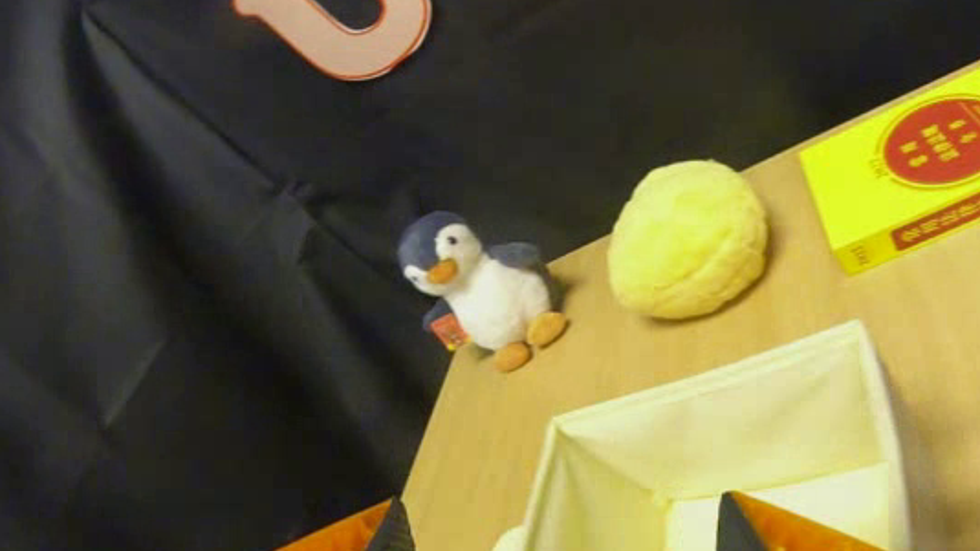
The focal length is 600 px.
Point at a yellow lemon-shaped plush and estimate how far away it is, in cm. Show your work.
Location: (687, 237)
Opposite edges: (610, 239), (766, 239)
Span in pixels = 766 - 610 = 156 px
Actual span ≈ 14.4 cm
Distance from the camera = focal length * actual span / span in pixels = 600 * 14.4 / 156 = 55.4 cm
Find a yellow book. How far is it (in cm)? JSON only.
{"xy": [971, 141], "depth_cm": 43.5}
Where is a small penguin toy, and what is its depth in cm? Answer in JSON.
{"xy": [484, 279], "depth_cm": 69.9}
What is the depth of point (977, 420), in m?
0.311
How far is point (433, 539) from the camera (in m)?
0.584
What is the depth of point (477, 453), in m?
0.661
